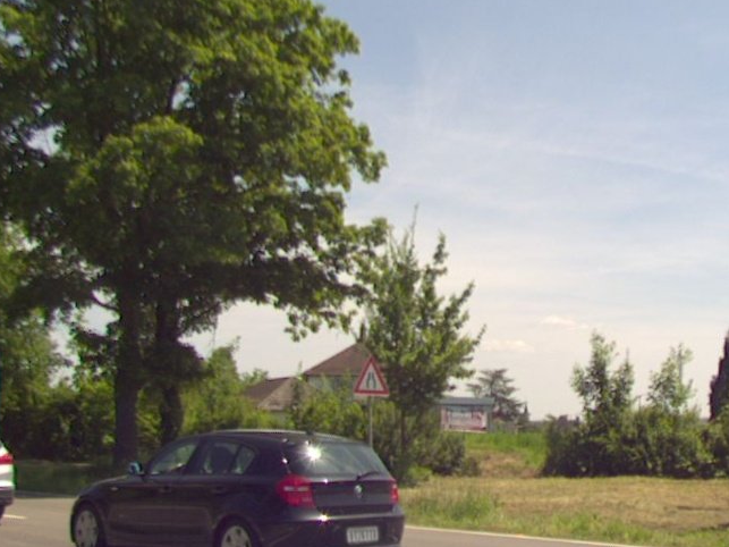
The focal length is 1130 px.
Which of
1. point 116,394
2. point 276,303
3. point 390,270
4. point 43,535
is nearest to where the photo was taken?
point 43,535

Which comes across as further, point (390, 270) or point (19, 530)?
point (390, 270)

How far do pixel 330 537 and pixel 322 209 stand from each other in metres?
18.9

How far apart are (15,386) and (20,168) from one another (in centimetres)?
606

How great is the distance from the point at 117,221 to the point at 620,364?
1706 centimetres

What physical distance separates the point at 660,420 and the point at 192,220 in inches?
661

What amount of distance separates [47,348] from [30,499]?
30911mm

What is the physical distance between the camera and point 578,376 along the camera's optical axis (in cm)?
3754

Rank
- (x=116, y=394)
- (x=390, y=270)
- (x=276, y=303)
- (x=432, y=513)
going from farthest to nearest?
(x=116, y=394)
(x=276, y=303)
(x=390, y=270)
(x=432, y=513)

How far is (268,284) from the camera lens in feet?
101

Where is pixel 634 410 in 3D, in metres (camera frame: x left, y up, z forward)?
(-9.04, -4.41, 36.86)

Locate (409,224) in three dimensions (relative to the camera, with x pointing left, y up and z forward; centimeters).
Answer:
(-117, 116, 2784)

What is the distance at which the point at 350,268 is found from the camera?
3141 cm

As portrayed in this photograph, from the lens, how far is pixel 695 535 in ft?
52.9

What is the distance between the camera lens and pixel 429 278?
29.9 m

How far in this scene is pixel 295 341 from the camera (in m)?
34.2

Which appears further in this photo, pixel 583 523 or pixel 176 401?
pixel 176 401

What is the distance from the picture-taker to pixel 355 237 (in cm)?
3051

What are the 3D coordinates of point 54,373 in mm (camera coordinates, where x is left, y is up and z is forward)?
(11541, -3747, 43892)

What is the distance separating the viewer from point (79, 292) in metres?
32.7

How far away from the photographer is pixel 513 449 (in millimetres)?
45225

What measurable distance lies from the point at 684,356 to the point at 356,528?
28.8 metres

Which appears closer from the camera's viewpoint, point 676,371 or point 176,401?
point 676,371
